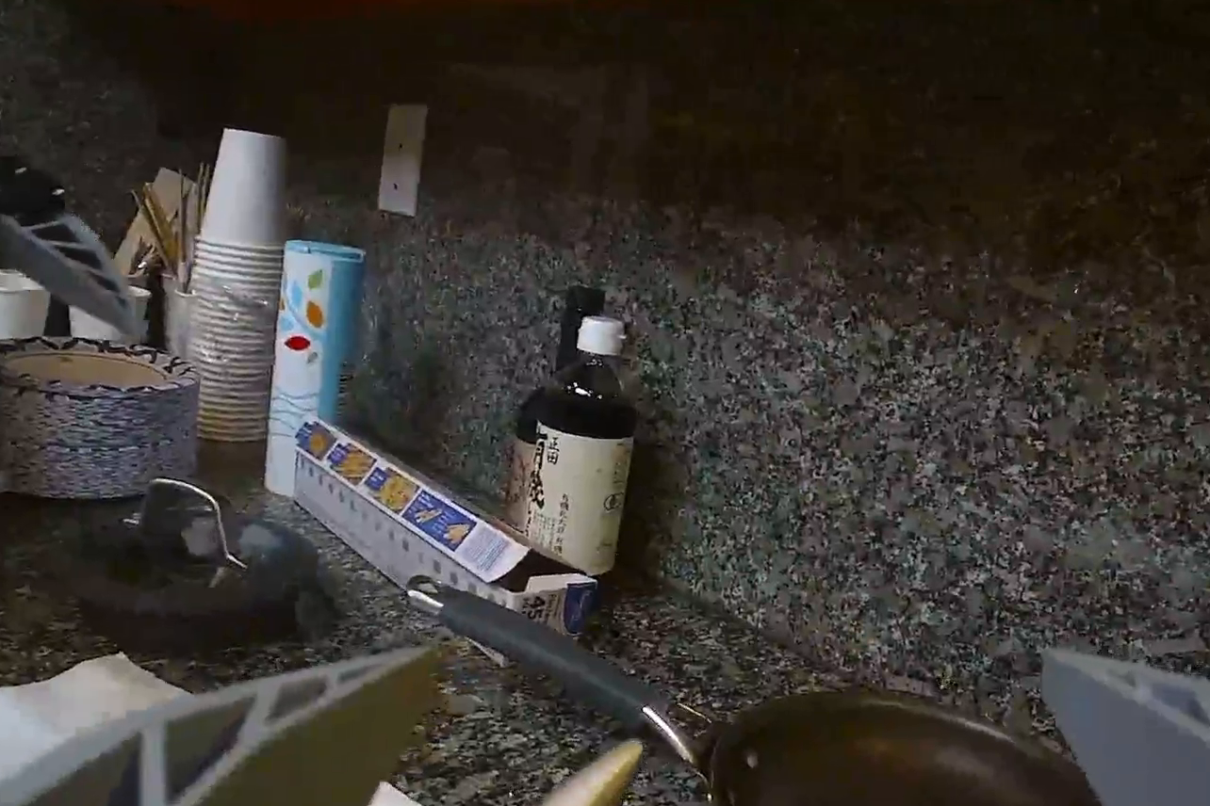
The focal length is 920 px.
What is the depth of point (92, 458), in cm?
63.6
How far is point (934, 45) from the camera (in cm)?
56.2
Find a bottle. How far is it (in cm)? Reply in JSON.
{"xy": [581, 409], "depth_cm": 62.1}
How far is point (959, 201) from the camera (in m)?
0.557
